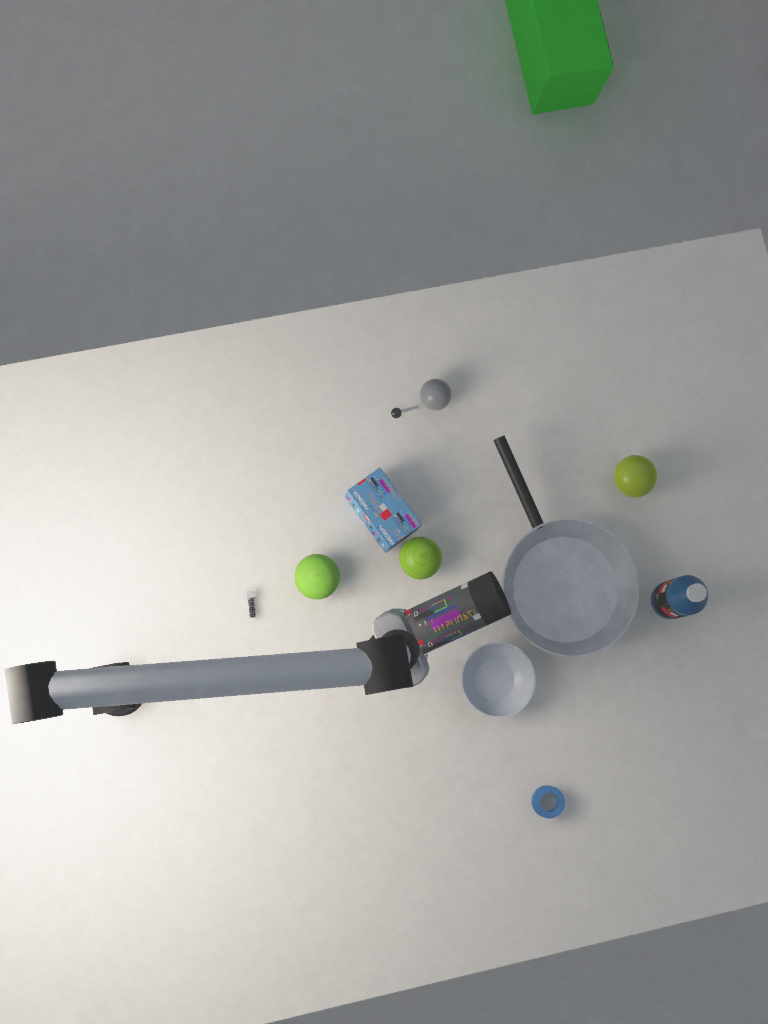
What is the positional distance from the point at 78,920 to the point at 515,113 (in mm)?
2113

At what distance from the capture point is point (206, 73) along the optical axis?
10.445ft

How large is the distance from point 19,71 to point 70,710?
1.68 m

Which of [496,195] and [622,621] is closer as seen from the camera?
[622,621]

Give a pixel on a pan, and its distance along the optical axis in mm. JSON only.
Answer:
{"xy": [567, 579], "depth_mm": 2334}

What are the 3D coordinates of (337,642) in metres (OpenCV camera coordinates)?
(-0.080, 0.224, 2.288)

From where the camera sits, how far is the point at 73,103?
3144mm

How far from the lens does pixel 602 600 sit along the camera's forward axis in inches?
91.89

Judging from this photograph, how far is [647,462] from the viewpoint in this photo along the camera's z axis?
2.32 metres

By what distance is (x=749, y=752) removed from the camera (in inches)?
91.36

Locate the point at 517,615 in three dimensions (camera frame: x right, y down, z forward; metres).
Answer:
(0.231, 0.179, 2.304)

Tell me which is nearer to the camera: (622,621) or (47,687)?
(47,687)

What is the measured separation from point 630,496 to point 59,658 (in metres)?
1.02

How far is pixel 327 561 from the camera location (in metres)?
2.25

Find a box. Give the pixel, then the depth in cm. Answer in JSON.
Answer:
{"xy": [382, 510], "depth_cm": 225.0}

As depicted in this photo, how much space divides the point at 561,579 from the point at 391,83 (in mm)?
1485

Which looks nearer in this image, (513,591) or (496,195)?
(513,591)

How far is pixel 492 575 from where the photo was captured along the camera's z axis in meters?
2.11

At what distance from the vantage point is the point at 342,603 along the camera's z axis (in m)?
2.30
